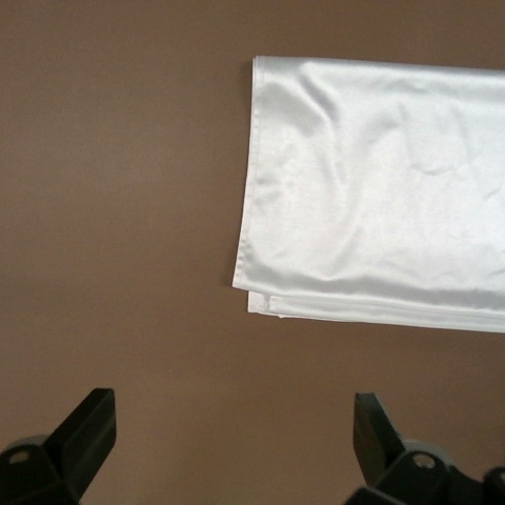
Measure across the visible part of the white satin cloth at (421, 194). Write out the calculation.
Real size ≈ 35.3 cm
Endpoints: (412, 325), (431, 67)
Size in the image = √((431 − 412)² + (325 − 67)²) = 259 px
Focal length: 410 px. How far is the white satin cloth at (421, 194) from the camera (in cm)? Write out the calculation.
Distance = focal length × real size ÷ size in the image = 410 × 35.3 ÷ 259 = 55.9 cm
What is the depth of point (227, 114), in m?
0.56
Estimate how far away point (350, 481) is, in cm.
62.6
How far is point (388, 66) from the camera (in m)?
0.54
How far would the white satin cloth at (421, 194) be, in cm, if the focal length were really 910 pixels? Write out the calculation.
Distance = focal length × real size ÷ size in the image = 910 × 35.3 ÷ 259 = 124.0 cm
